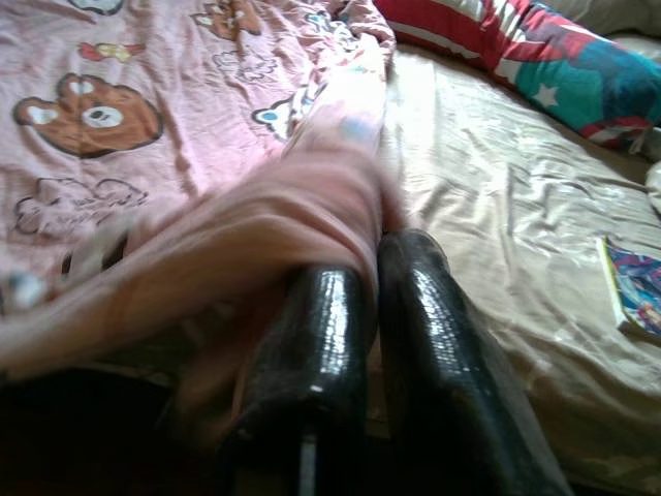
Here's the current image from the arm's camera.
**Of the two, the point at x=245, y=152 and the point at x=572, y=92, which is closest to the camera?
a: the point at x=245, y=152
b: the point at x=572, y=92**
a

**Does the point at x=629, y=115 sit beyond the 200 cm mark from the camera?
a: Yes
b: No**
b

**So how far is the point at x=104, y=117 from the point at x=572, y=92?
a: 101.9 cm
b: 56.1 cm**
a

